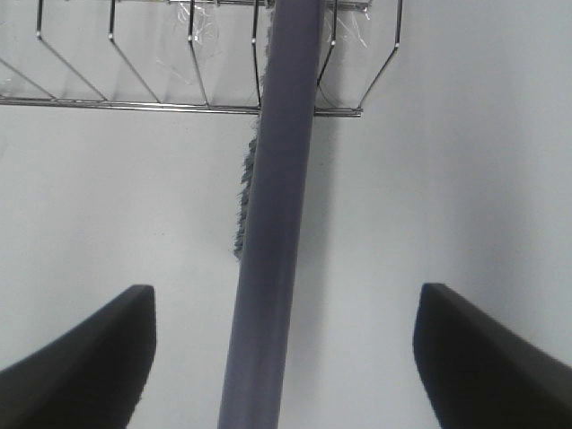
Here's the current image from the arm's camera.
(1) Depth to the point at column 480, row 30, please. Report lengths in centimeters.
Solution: I'd estimate 35.1 centimeters.
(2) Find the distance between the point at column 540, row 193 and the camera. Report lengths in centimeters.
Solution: 35.2 centimeters, roughly.
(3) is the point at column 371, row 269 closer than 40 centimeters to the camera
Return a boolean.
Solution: true
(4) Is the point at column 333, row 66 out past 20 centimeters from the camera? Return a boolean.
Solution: true
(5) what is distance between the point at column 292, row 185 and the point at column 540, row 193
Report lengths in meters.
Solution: That's roughly 0.230 meters.
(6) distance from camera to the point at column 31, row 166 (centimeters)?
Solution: Around 33.7 centimeters.
